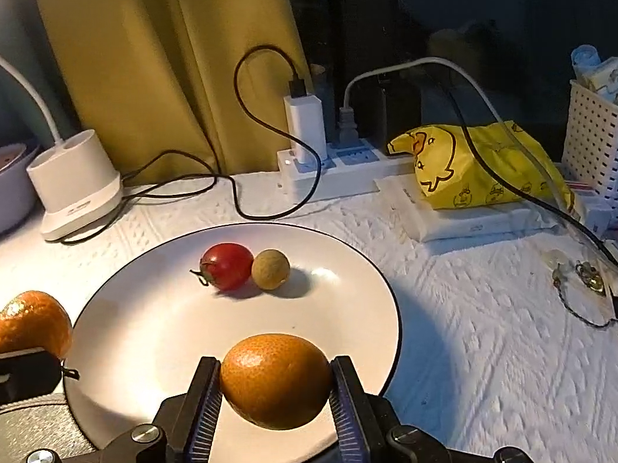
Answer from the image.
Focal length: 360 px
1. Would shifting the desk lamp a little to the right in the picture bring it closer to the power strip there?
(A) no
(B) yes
B
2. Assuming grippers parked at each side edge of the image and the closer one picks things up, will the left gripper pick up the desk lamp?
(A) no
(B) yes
B
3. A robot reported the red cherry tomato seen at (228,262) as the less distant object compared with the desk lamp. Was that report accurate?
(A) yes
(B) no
A
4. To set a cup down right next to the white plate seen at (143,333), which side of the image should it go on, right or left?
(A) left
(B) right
A
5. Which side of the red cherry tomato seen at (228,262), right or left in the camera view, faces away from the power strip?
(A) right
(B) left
B
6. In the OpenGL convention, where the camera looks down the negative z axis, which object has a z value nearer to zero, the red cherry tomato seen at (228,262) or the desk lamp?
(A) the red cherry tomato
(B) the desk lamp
A
